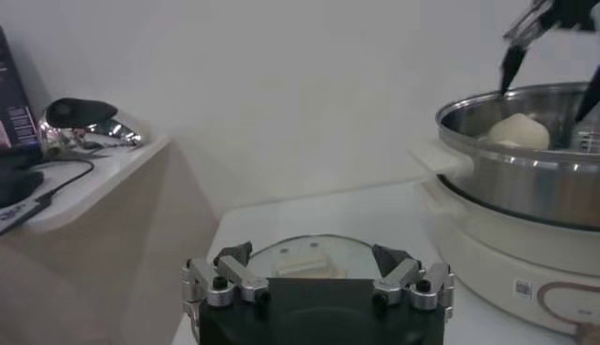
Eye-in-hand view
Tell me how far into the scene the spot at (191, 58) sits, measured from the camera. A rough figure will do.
Around 62 cm.
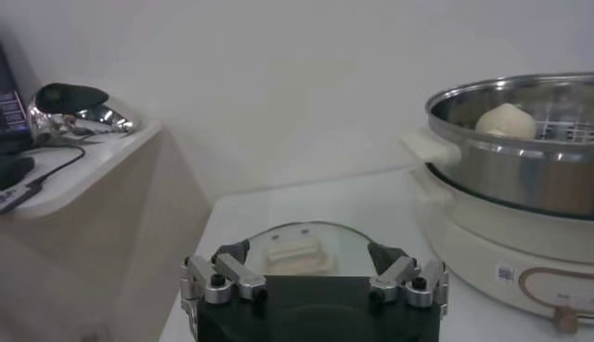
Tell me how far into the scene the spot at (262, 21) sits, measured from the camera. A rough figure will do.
Around 59 cm.
